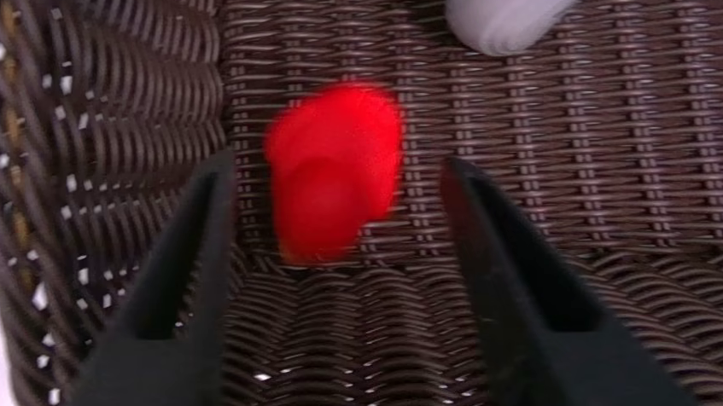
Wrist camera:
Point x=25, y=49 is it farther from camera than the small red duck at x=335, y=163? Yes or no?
No.
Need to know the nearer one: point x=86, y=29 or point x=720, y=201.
Point x=86, y=29.
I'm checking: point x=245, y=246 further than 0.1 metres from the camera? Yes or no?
Yes.
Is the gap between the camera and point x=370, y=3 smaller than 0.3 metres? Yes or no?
Yes.
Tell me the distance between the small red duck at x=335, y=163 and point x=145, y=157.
Approximately 0.057 metres.
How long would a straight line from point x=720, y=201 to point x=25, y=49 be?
Approximately 0.235 metres.
